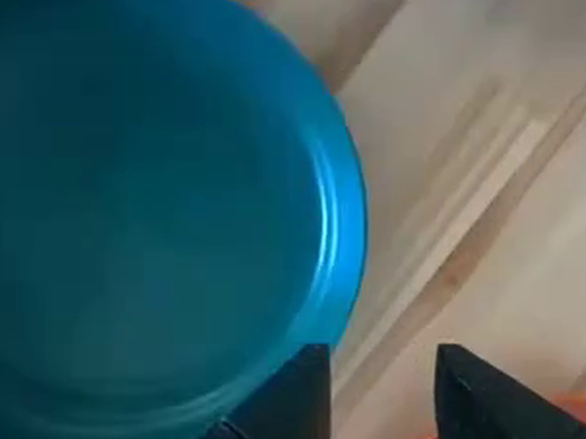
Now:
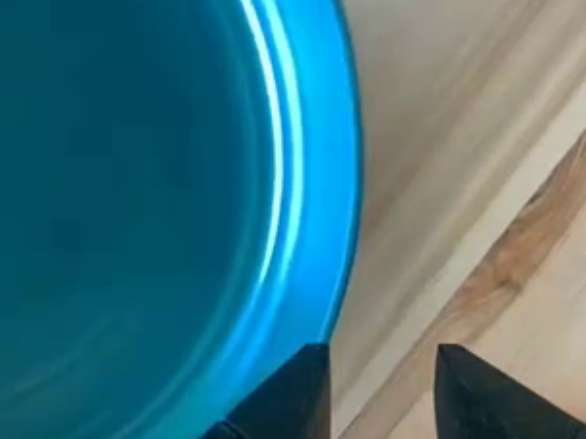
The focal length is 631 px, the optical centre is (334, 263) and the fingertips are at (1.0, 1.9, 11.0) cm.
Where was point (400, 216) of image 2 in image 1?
[388, 247]
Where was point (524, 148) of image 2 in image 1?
[459, 208]
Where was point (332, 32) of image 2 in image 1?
[348, 154]
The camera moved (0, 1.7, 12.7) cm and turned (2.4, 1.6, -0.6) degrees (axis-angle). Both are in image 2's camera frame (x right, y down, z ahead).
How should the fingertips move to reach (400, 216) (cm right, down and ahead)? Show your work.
Same point in image 1: (388, 247)
Lens distortion: small
Without the rotation = (388, 247) rotated by (-2.4, -1.6, 0.6) degrees = (370, 274)
Disparity in y = 274 - 216 = 58 px
Pixels from centre = 274 - 263 = 11 px
Depth = (focal length * move down - pixels from centre * move ahead) / disparity = (631 * 1.7 - 11 * 12.7) / 58 = (1072.7 - 139.7) / 58 = 933 / 58 = 16.1 cm
Right of the camera = (x - centre x) * depth / focal length = (400 - 334) * 16.1 / 631 = 1.7 cm
Down from the camera = (y - centre y) * depth / focal length = (216 - 263) * 16.1 / 631 = -1.2 cm
Offset = (right, down, depth) - fingertips = (1.7, -1.2, 16.1) - (1.0, 1.9, 11.0) = (0.7, -3.1, 5.1) cm
Between the fingers? no
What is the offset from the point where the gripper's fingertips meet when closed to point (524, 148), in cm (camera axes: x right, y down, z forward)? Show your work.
Same point in image 1: (459, 208)
Lens distortion: small
Without the rotation = (459, 208) rotated by (-2.4, -1.6, 0.6) degrees = (441, 236)
Disparity in y = 236 - 148 = 88 px
Pixels from centre = 236 - 263 = -27 px
Depth = (focal length * move down - pixels from centre * move ahead) / disparity = (631 * 1.7 - (-27) * 12.7) / 88 = (1072.7 - (-342.9)) / 88 = 1415.6 / 88 = 16.1 cm
Right of the camera = (x - centre x) * depth / focal length = (524 - 334) * 16.1 / 631 = 4.8 cm
Down from the camera = (y - centre y) * depth / focal length = (148 - 263) * 16.1 / 631 = -2.9 cm
Offset = (right, down, depth) - fingertips = (4.8, -2.9, 16.1) - (1.0, 1.9, 11.0) = (3.8, -4.8, 5.1) cm
Between the fingers? no
